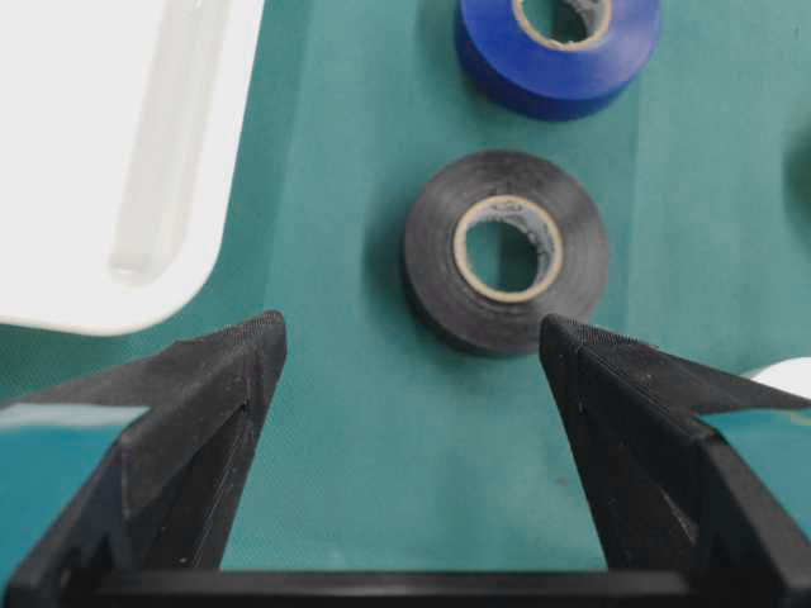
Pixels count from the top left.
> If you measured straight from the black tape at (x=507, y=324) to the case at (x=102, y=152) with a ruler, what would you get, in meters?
0.150 m.
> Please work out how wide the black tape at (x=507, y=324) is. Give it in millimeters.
70 mm.
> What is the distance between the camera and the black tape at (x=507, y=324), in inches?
10.4 in.
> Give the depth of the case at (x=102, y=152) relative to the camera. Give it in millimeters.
276 mm.
